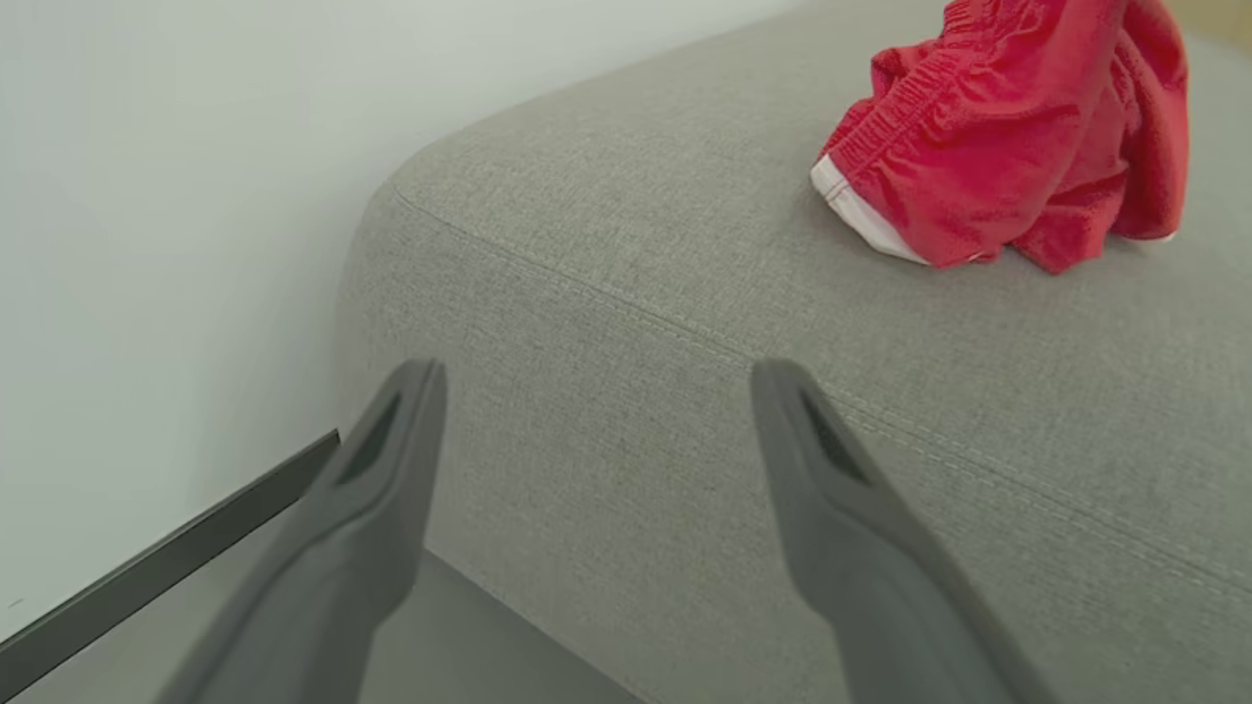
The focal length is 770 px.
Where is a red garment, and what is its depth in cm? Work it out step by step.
Position in the image: (1028, 106)
Endpoints: (822, 149), (1184, 58)
Span in the image = sqrt((1184 - 822)^2 + (149 - 58)^2) = 373 px
True span ≈ 14.8 cm
Depth = focal length * true span / span in the image = 770 * 14.8 / 373 = 30.6 cm
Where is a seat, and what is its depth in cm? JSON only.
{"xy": [1028, 453], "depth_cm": 27.8}
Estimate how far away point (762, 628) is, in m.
0.324
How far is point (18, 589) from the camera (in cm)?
46.0
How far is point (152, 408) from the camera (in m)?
0.492
